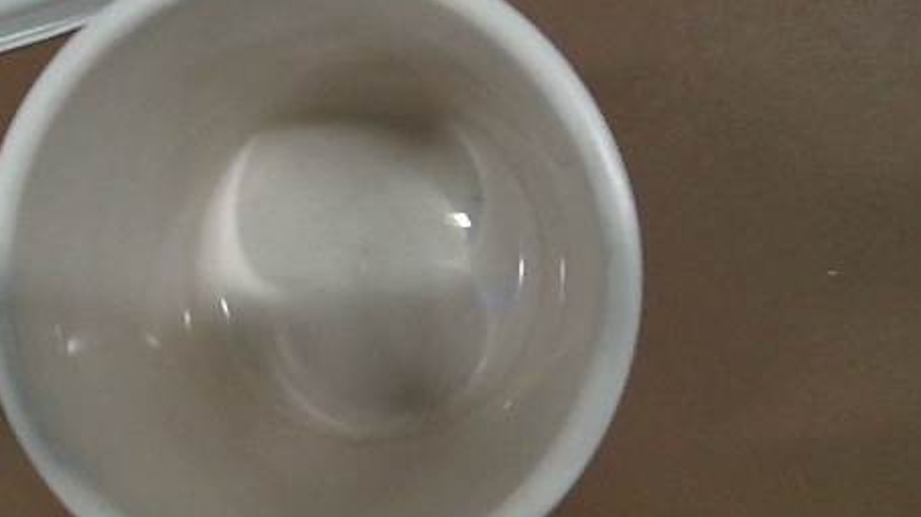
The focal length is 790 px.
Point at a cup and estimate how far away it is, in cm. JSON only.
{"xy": [309, 244], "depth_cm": 18.4}
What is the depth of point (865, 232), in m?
0.20
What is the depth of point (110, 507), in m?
0.11
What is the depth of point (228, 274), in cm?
18.3
